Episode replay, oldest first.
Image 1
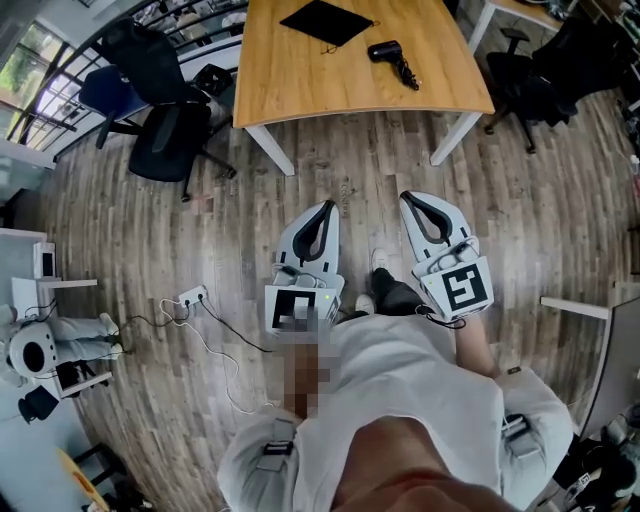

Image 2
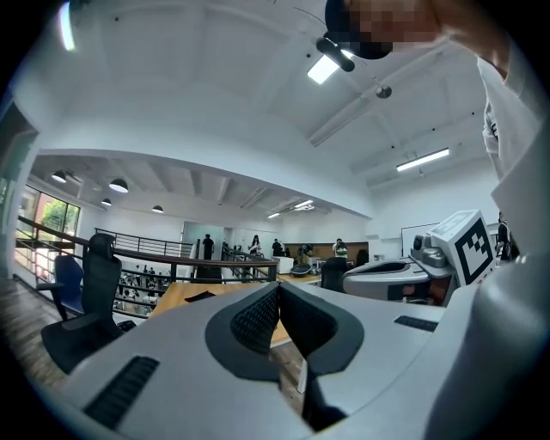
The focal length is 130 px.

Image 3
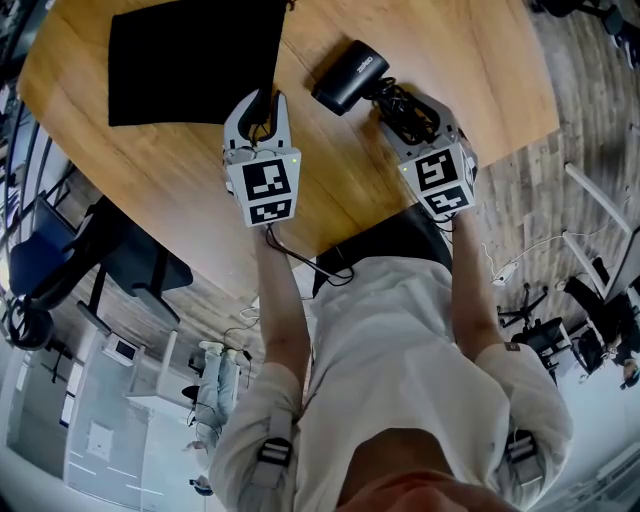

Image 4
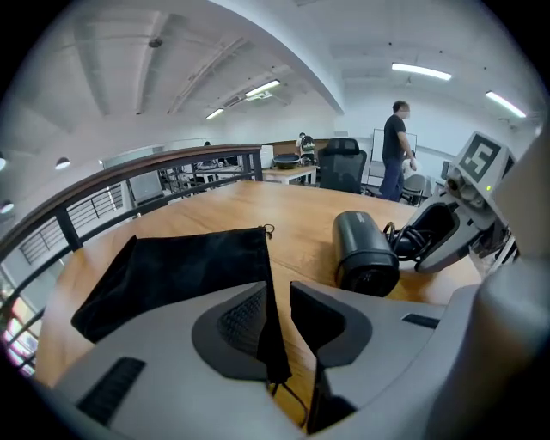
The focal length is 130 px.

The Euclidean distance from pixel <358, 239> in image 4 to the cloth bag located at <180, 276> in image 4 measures 0.23 meters.
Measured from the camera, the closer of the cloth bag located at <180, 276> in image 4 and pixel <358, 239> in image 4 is pixel <358, 239> in image 4.
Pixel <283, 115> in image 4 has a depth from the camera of 3.89 meters.
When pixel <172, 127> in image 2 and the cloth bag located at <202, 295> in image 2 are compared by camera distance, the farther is pixel <172, 127> in image 2.
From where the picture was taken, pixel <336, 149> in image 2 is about 2.71 meters away.
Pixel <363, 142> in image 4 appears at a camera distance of 2.95 meters.
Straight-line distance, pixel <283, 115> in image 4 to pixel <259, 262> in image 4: 5.26 meters.
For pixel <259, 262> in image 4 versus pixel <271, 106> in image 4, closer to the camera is pixel <259, 262> in image 4.
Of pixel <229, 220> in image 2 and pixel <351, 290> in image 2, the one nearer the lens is pixel <351, 290> in image 2.
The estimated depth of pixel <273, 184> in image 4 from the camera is 0.67 meters.
